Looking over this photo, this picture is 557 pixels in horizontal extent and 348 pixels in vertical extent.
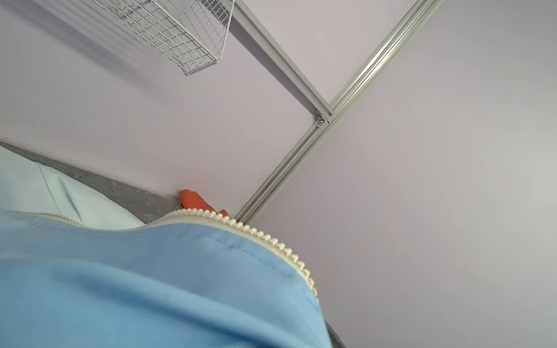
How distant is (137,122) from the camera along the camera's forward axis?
0.675m

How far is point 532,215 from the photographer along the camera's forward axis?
582 millimetres

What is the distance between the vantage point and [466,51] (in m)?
0.761

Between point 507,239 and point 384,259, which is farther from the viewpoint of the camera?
point 384,259

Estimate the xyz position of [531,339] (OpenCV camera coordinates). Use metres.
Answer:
(0.481, 0.295, 0.522)

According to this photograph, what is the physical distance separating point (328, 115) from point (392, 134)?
0.182 meters

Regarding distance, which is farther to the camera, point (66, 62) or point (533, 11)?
point (533, 11)

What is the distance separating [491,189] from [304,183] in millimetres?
468

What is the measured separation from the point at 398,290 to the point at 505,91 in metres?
0.494

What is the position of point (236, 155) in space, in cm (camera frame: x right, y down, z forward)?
(-9.8, -4.0, 84.2)

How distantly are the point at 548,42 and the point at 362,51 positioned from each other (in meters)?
0.423

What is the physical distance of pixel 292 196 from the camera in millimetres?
909

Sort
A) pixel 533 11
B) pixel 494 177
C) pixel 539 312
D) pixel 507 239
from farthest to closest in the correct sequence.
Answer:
pixel 533 11 > pixel 494 177 > pixel 507 239 > pixel 539 312

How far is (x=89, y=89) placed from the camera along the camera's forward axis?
1.986ft

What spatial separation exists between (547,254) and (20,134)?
958 millimetres

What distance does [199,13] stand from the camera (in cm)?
61.3

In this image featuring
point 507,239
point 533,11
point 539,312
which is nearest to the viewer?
point 539,312

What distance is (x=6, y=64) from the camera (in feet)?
1.757

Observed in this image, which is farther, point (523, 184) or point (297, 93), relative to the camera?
point (297, 93)

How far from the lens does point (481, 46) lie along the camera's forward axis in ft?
2.440

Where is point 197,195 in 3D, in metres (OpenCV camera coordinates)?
(-0.192, 0.055, 0.834)

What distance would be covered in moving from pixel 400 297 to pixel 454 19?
674 millimetres

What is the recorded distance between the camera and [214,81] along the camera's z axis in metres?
0.704
